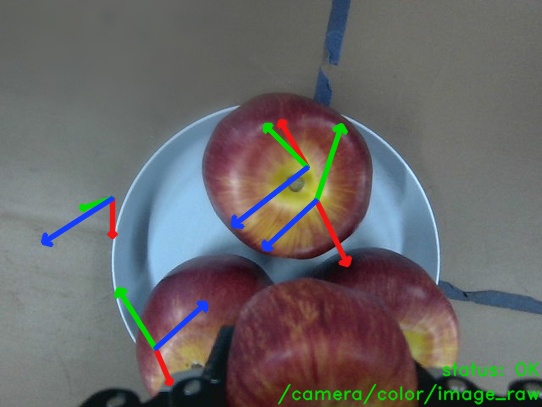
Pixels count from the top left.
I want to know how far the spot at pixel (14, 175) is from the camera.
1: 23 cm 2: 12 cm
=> 1
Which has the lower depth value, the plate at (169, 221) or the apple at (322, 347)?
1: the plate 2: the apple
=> 2
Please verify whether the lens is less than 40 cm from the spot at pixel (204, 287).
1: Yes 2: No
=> 1
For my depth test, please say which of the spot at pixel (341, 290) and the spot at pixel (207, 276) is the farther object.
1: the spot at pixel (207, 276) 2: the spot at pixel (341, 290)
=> 1
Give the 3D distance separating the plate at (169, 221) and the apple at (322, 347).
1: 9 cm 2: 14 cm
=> 2
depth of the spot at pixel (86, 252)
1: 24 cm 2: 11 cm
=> 1
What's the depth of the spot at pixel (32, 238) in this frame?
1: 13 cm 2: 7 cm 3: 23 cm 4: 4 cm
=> 3
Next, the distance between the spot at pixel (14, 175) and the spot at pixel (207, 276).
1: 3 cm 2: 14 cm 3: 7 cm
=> 2
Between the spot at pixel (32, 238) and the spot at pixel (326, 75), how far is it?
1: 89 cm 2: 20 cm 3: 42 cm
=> 2
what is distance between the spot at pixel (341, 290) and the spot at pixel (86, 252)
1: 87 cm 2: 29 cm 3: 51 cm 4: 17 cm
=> 4
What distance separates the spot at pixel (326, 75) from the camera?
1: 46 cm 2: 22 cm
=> 2
